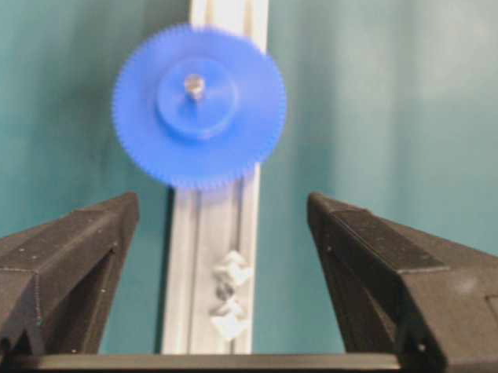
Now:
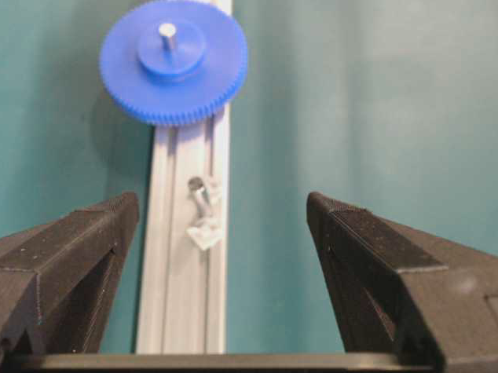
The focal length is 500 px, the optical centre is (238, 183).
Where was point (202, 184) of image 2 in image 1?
[232, 290]
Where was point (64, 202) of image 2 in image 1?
hidden
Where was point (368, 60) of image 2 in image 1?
[423, 98]
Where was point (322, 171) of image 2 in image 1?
hidden
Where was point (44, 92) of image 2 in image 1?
[48, 123]
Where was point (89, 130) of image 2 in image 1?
[101, 175]
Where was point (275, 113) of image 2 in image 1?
[312, 163]
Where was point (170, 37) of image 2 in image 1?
[196, 92]
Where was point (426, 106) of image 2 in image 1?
[485, 162]
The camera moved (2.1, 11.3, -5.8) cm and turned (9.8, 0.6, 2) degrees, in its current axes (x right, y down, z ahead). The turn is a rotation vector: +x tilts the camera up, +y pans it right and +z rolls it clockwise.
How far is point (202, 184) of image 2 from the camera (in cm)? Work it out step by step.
In image 1: (232, 290)
Lens distortion: small
Without the rotation = (232, 290) rotated by (-9.8, -0.6, -2) degrees = (232, 384)
Shift in y = 384 - 184 = 200 px
Pixels from centre = 384 - 183 = 201 px
Depth = (focal length × move down - pixels from centre × move ahead) / shift = (500 × 11.3 - 201 × (-5.8)) / 200 = (5650 - (-1165.8)) / 200 = 6815.8 / 200 = 34.1 cm
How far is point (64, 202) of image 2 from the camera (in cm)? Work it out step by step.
In image 1: hidden, so can't triangulate
Depth by eye ≈ 42.4 cm
